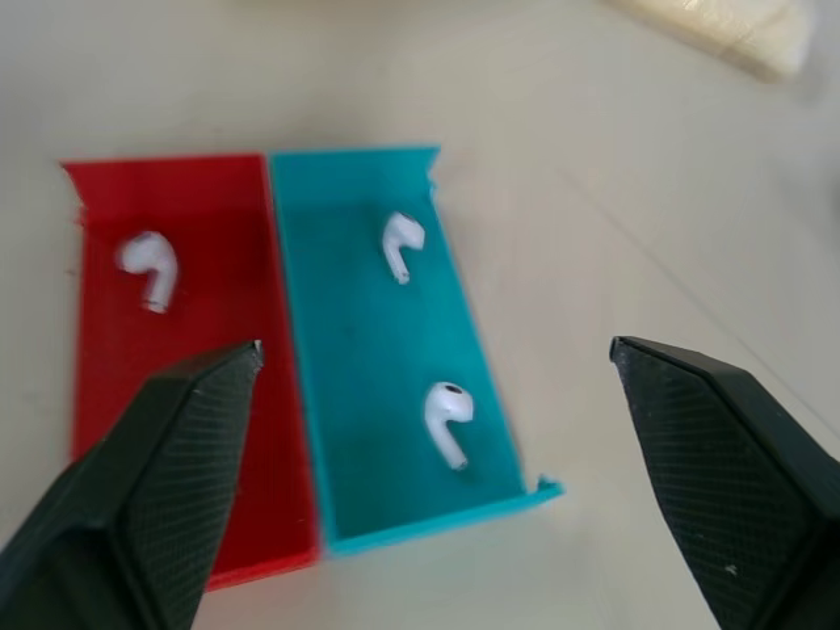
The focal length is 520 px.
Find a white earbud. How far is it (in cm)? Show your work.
Location: (448, 400)
Endpoints: (449, 383), (449, 465)
Apparent span = 465 - 383 = 82 px
Real span ≈ 3.1 cm
Depth = focal length · real span / apparent span = 520 · 3.1 / 82 = 19.7 cm
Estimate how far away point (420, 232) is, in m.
0.243
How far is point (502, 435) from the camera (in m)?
0.209
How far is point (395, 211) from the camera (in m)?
0.256
